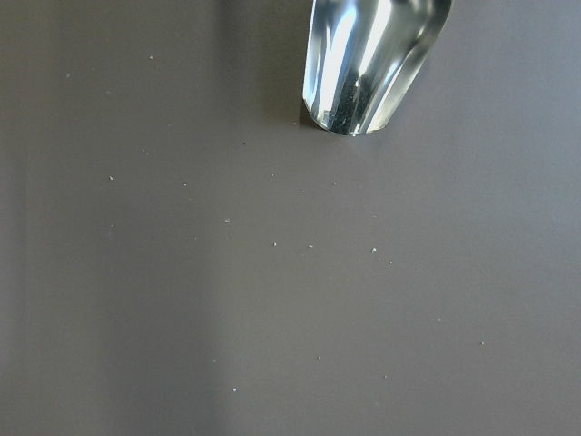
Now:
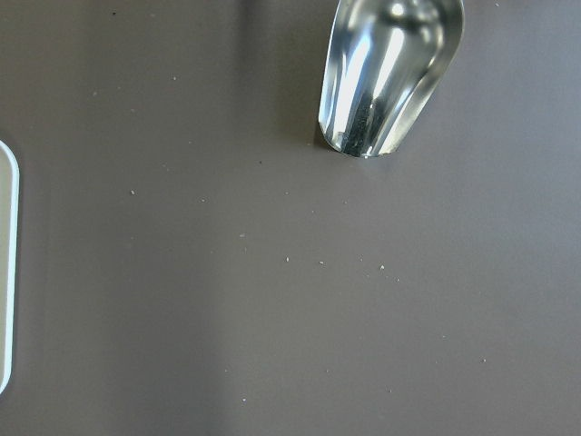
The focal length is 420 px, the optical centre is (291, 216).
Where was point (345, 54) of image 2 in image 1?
[329, 26]
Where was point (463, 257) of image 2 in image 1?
[458, 237]
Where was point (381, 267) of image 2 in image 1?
[373, 249]
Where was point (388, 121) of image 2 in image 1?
[377, 96]
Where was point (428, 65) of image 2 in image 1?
[418, 36]
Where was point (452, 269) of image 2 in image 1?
[447, 250]
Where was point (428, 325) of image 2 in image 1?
[422, 308]
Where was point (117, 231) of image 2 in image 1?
[97, 219]
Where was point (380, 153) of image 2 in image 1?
[369, 130]
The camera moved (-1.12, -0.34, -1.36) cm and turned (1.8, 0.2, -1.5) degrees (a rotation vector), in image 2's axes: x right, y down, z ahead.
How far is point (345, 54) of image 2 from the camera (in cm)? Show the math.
In image 1: (329, 26)
Lens distortion: small
Without the rotation = (329, 26) rotated by (-1.8, -0.2, 1.5) degrees = (332, 43)
Parallax in x = 332 - 345 = -13 px
Pixels from centre = 332 - 291 = 41 px
Depth = (focal length * move right - pixels from centre * move ahead) / parallax = (420 * (-1.12) - 41 * (-1.36)) / (-13) = (-470.4 - (-55.76)) / (-13) = -414.64 / (-13) = 31.9 cm
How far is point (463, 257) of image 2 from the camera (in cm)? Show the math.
In image 1: (458, 237)
Lens distortion: small
Without the rotation = (458, 237) rotated by (-1.8, -0.2, 1.5) degrees = (456, 255)
Parallax in x = 456 - 463 = -7 px, too small to triangulate
Estimated depth ~ 36.0 cm
